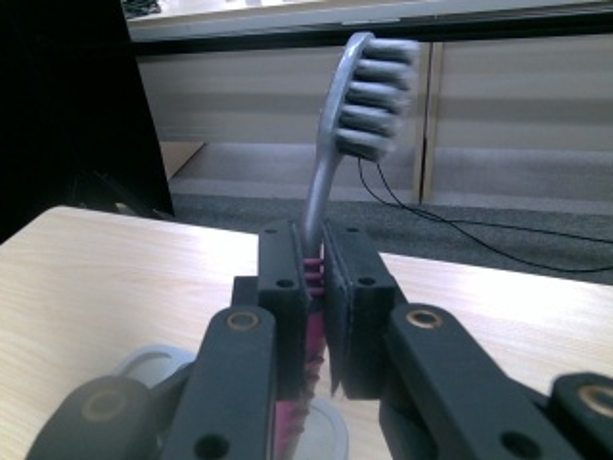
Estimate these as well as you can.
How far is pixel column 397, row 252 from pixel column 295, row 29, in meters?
0.817 meters.
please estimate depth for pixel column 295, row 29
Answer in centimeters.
103.1 centimeters.
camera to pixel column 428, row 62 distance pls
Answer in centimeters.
134.6 centimeters.
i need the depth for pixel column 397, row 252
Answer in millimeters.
1498 millimeters.
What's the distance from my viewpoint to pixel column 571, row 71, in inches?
49.6 inches.
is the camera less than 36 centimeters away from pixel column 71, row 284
No.
